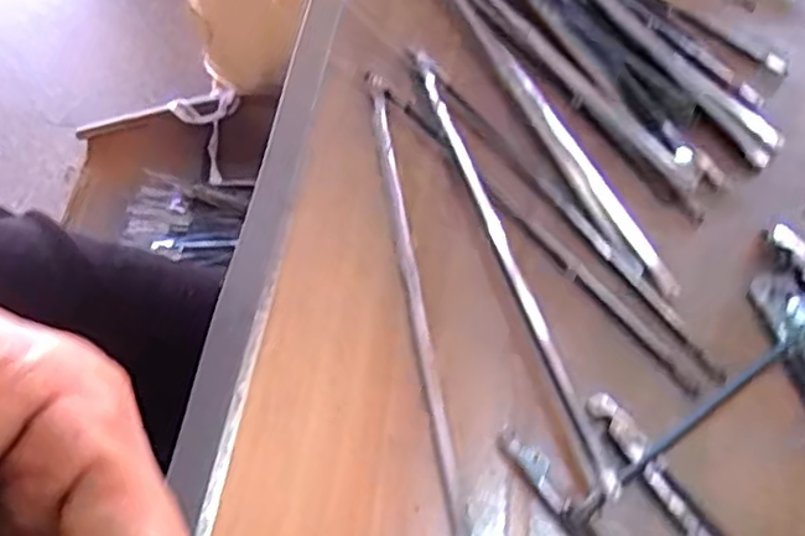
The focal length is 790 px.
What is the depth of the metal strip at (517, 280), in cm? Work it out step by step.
Edges: (419, 53), (607, 495)
True size ≈ 16.0 cm
Size in the image = sqrt((607 - 419)^2 + (495 - 53)^2) = 480 px
Distance = focal length * true size / size in the image = 790 * 16.0 / 480 = 26.3 cm
